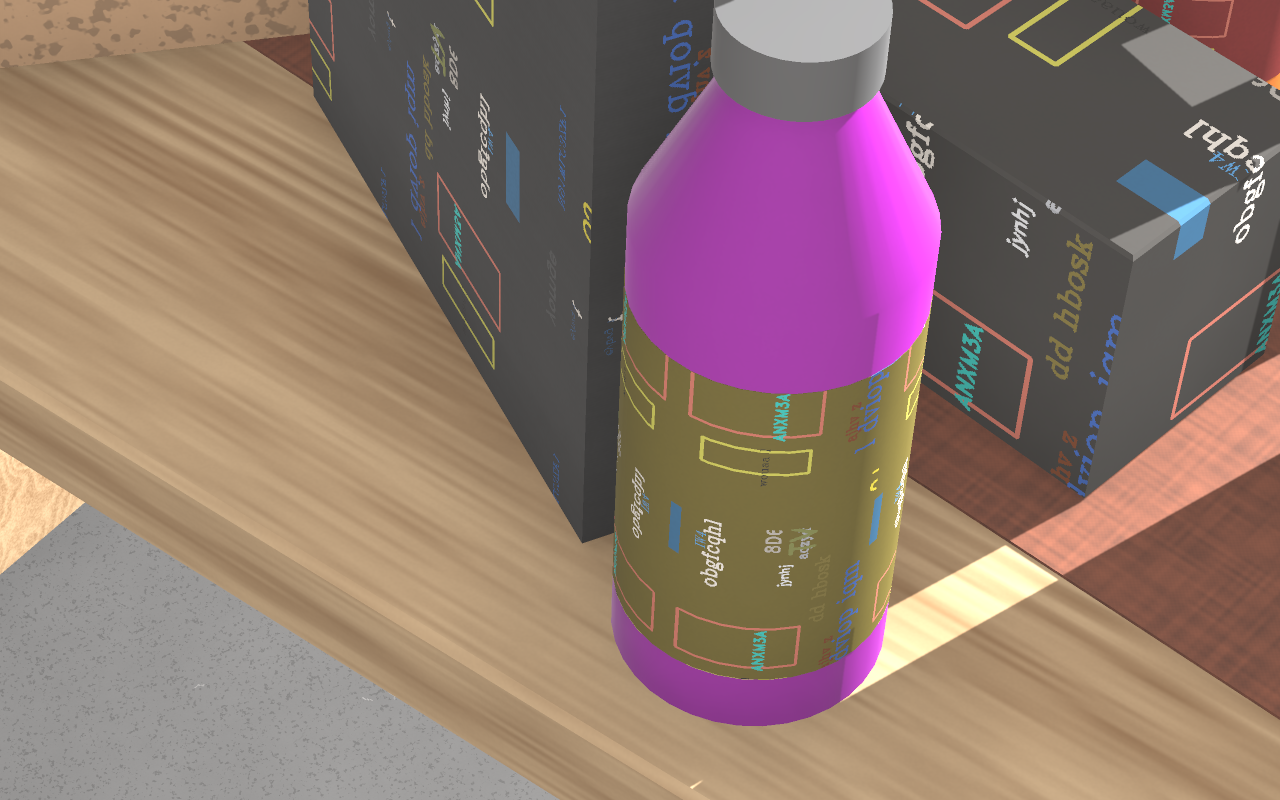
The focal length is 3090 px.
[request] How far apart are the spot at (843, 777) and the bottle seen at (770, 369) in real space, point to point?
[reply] Roughly 10.5 cm.
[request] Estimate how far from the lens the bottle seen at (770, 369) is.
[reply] Around 54.1 cm.
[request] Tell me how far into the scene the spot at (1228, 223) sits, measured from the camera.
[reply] 63.3 cm or so.
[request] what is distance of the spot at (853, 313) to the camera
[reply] About 53.5 cm.
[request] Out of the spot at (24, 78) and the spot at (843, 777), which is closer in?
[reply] The spot at (843, 777) is closer.
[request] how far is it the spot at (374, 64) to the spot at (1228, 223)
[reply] They're about 19.0 cm apart.
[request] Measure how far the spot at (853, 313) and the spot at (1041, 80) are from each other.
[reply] It's about 12.8 cm.
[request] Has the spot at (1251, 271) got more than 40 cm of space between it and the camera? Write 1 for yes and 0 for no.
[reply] 1
